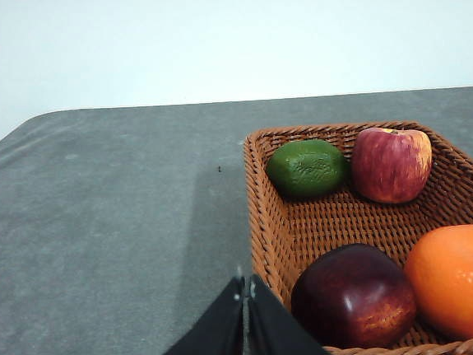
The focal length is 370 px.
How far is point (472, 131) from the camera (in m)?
0.546
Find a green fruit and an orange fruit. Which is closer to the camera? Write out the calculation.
Green fruit: pixel (307, 168), depth ≈ 35.3 cm
Orange fruit: pixel (453, 267), depth ≈ 21.2 cm
Comparison: 21.2 < 35.3
Answer: orange fruit
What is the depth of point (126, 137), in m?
0.595
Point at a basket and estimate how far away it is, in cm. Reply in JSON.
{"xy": [292, 232], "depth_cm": 33.8}
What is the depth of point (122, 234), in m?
0.368
